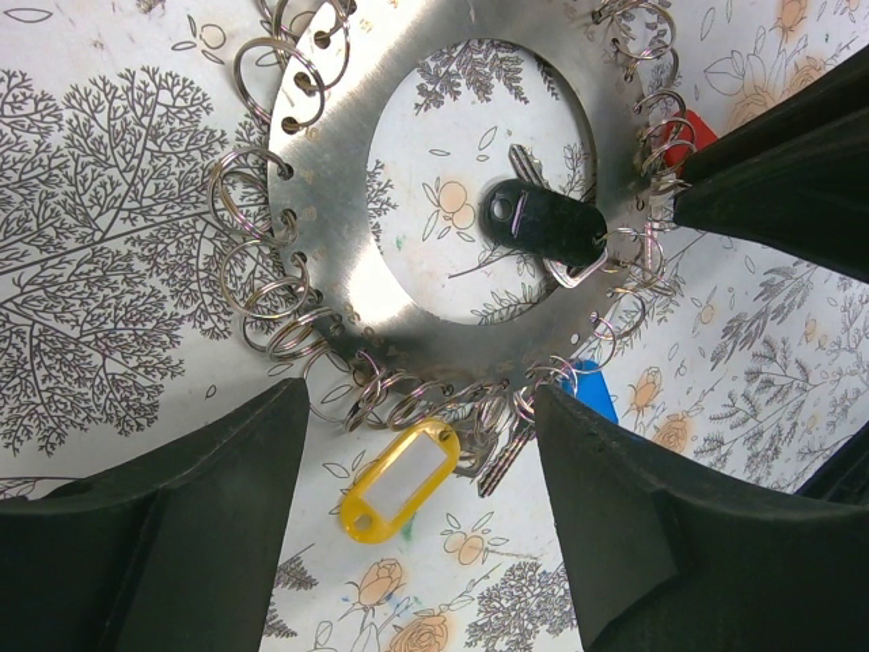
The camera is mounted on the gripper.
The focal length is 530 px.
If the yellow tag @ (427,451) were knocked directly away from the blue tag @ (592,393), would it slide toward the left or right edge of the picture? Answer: Left.
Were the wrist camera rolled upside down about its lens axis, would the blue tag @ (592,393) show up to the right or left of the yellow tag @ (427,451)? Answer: Left.
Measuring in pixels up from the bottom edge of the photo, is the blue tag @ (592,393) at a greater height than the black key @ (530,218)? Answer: No.
